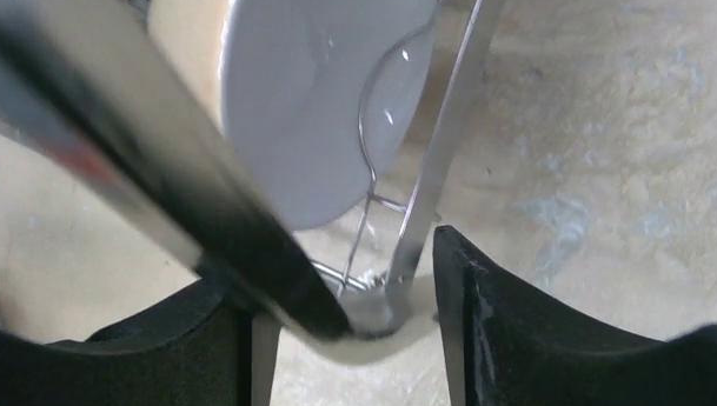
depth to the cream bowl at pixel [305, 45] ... 5 inches
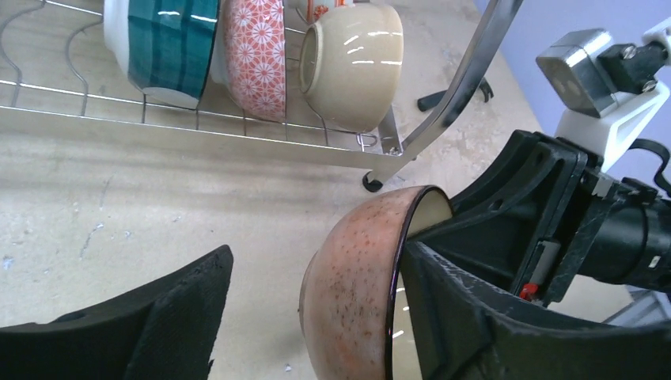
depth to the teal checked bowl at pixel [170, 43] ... 8 inches
